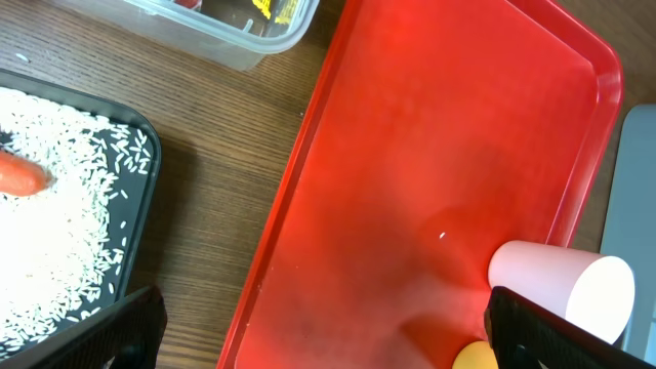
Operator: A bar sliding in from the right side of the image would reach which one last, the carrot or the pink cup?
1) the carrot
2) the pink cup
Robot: 1
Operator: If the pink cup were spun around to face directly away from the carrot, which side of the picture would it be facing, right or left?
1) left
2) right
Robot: 2
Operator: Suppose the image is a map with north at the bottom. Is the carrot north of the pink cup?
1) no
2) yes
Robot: 1
